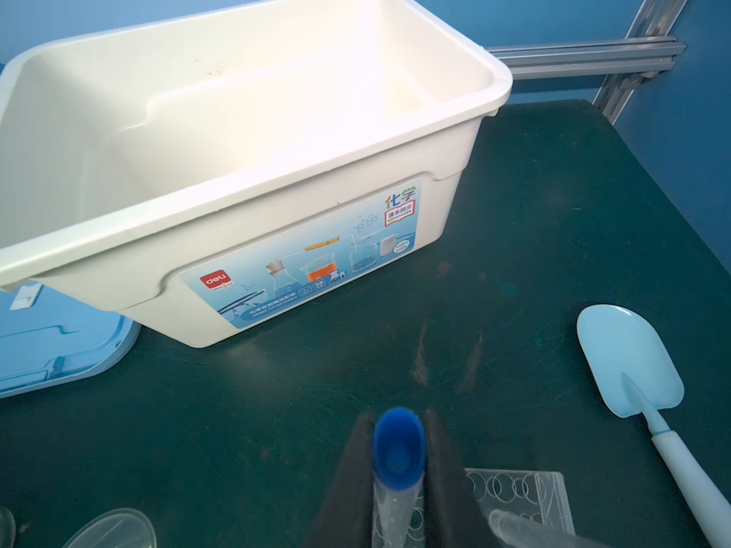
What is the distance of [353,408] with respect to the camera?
0.877 feet

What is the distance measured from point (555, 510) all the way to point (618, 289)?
8.41 inches

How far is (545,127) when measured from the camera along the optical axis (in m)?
0.425

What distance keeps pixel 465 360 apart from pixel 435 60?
9.91 inches

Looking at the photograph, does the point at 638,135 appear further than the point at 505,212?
Yes

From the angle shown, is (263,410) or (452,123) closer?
(452,123)

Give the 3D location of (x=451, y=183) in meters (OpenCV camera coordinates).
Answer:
(0.075, -0.073, 0.254)

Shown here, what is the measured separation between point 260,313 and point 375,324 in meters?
0.105

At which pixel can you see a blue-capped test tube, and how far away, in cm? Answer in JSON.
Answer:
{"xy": [399, 458], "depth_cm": 7.5}

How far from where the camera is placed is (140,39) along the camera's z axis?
0.271 metres

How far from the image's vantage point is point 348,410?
0.875 ft

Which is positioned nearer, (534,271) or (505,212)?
(534,271)

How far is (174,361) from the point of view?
0.302 metres

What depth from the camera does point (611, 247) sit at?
0.320 meters

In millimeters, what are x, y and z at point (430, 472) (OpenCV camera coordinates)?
(14, 40, 68)

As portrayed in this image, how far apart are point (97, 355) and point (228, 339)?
0.352 ft

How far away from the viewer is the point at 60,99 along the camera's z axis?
264mm

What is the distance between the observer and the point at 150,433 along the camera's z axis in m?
0.274
